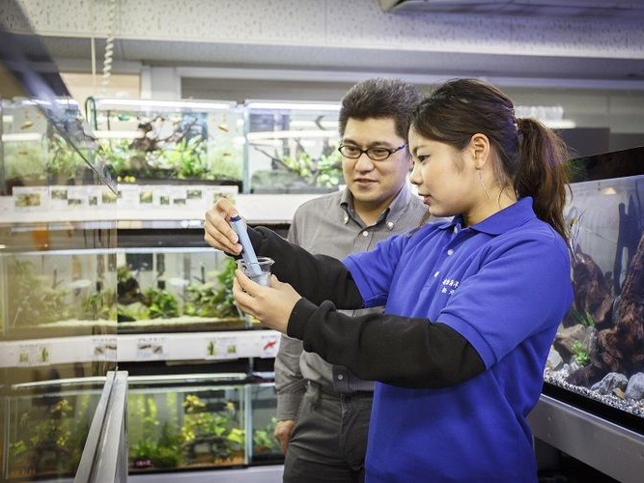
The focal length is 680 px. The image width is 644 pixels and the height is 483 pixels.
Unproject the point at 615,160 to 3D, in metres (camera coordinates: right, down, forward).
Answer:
(0.77, -0.21, 1.79)

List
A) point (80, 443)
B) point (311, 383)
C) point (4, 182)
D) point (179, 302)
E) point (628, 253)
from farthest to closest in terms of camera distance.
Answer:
point (179, 302) → point (311, 383) → point (628, 253) → point (80, 443) → point (4, 182)

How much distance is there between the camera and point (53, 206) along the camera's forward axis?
1.17 m

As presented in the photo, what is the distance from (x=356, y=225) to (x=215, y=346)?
1542mm

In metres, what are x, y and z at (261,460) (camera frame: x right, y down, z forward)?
(-0.33, 1.20, 3.74)

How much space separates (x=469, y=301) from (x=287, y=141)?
2711 millimetres

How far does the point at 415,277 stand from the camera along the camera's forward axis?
166 cm

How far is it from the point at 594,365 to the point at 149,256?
261 cm

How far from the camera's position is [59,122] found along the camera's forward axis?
3.99 ft

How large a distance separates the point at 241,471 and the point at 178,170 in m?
1.65

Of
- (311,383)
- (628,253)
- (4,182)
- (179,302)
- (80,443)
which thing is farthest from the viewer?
(179,302)

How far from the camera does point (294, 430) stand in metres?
2.19

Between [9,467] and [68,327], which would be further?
[68,327]

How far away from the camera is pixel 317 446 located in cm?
207

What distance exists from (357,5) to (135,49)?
141cm

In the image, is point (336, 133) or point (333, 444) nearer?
point (333, 444)

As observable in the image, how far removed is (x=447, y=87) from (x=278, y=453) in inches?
108

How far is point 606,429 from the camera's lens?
5.61ft

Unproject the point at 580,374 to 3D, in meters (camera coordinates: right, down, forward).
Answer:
(0.74, 0.38, 1.97)

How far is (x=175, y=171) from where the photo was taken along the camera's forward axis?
12.1 feet

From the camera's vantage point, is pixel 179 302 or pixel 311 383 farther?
pixel 179 302

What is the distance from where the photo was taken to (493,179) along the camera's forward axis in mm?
1561

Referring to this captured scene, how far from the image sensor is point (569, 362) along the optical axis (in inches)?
80.6
